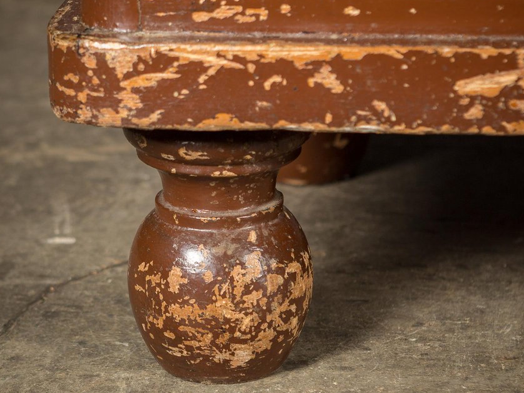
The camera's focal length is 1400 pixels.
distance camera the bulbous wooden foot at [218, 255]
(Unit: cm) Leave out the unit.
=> 69.9
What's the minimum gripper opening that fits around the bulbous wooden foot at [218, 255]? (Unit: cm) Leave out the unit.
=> 9.0
